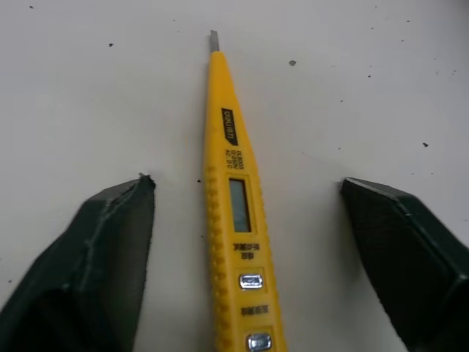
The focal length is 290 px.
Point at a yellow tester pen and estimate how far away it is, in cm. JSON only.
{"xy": [231, 220], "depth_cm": 8.7}
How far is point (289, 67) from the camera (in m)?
0.124
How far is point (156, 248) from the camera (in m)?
0.091
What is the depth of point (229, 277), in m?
0.079
